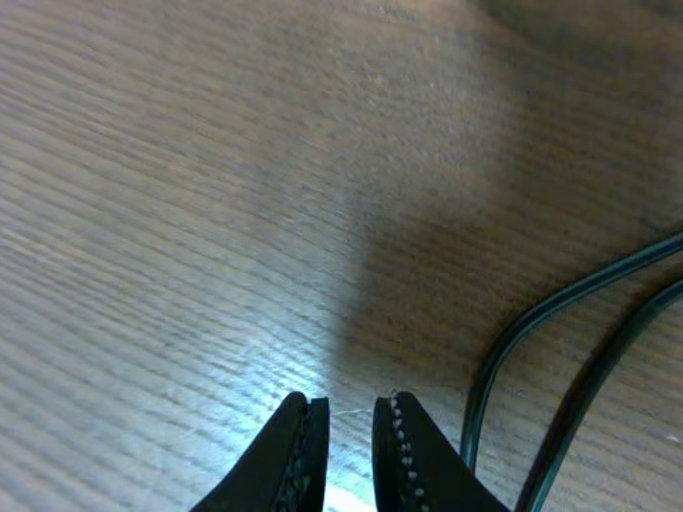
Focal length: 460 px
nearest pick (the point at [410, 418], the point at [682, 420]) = the point at [410, 418]
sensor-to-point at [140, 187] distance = 5.4 inches
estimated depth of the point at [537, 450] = 4.6 inches
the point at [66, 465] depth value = 5.5 inches
